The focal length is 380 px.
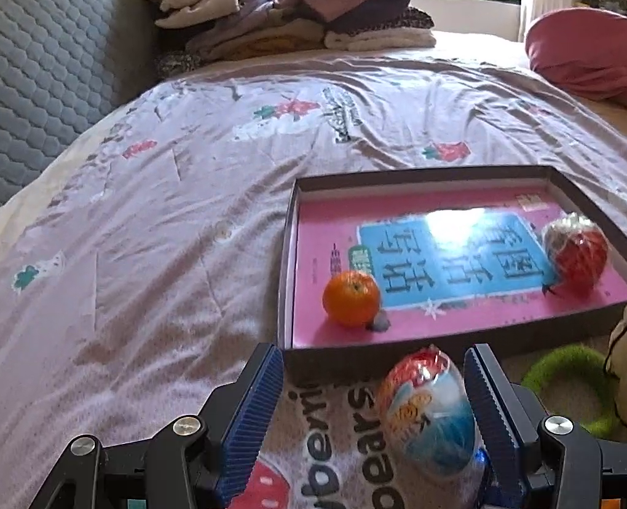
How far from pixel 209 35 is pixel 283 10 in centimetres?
27.0

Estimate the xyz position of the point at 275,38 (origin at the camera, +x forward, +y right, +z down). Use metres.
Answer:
(1.143, -0.154, -0.727)

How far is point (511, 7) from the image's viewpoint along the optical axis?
222.7 cm

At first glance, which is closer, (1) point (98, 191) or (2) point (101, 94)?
(1) point (98, 191)

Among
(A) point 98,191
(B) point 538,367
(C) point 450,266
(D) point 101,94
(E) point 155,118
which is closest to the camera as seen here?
(B) point 538,367

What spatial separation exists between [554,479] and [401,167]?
43.7 centimetres

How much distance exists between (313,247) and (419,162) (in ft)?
0.694

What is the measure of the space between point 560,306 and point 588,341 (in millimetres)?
38

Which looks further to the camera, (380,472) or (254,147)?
(254,147)

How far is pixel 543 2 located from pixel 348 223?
299.5cm

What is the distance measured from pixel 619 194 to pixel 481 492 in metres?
0.423

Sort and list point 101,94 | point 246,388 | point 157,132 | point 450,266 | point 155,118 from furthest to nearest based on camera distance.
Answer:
point 101,94 → point 155,118 → point 157,132 → point 450,266 → point 246,388

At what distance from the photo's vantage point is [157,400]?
0.234m

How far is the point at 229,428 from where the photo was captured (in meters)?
0.080

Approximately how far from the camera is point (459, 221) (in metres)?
0.354

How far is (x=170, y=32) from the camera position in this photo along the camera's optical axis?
111.9 cm

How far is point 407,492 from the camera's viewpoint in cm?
17.0

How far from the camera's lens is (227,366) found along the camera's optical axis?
257 millimetres

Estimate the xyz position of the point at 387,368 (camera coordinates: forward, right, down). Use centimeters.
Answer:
(23.0, 4.6, 7.3)

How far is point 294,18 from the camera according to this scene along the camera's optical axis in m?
1.150

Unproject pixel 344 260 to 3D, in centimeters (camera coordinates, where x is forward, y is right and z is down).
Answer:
(32.9, 2.7, 0.5)

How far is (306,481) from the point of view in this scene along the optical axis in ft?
0.589

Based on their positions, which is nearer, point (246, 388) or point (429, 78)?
point (246, 388)
